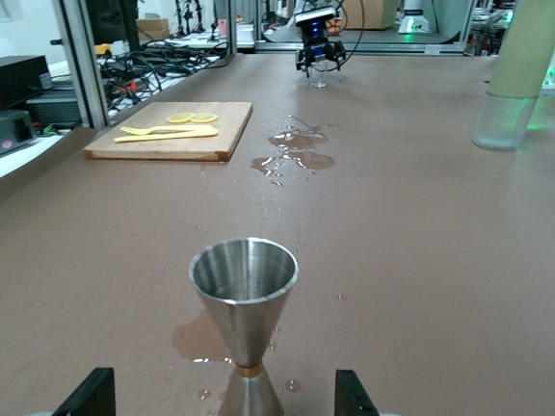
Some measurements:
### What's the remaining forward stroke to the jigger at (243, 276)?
0.023 m along the approach axis.

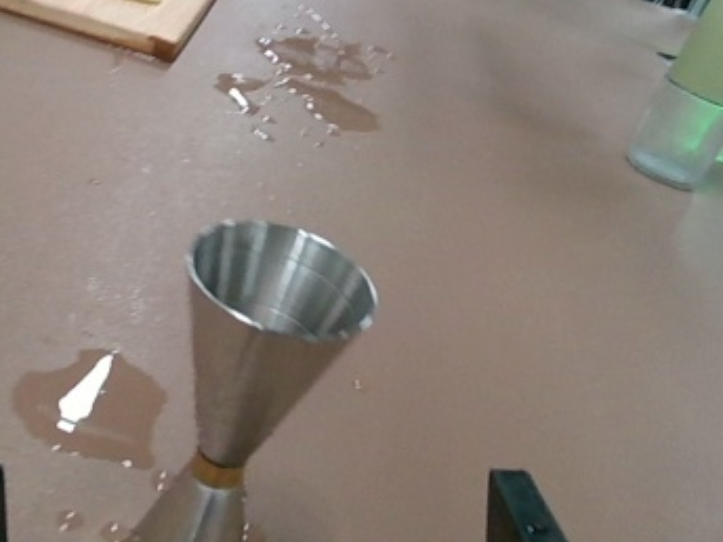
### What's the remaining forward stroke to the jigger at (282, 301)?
0.046 m along the approach axis.

